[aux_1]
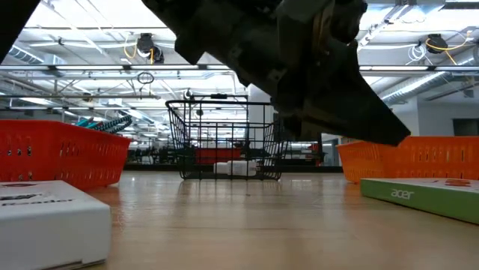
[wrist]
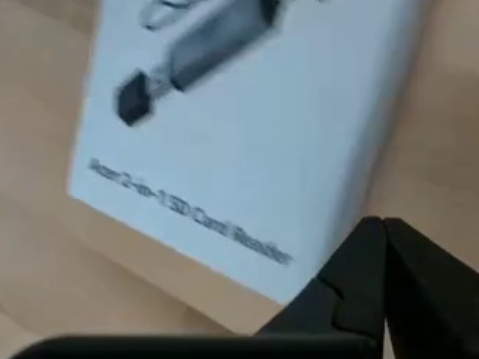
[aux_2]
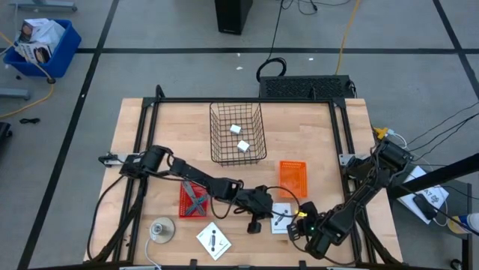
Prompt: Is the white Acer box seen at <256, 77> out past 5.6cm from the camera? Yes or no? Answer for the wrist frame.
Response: Yes

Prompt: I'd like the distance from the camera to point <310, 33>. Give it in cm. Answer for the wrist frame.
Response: 11.3

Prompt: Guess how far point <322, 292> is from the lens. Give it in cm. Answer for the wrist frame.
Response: 7.0

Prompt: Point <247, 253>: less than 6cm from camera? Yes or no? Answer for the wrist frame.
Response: No

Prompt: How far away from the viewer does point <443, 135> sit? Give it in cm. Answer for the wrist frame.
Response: 11.2

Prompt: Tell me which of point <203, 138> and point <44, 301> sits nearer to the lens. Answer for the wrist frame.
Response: point <203, 138>

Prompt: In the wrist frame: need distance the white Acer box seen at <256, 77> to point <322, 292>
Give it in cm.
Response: 6.7

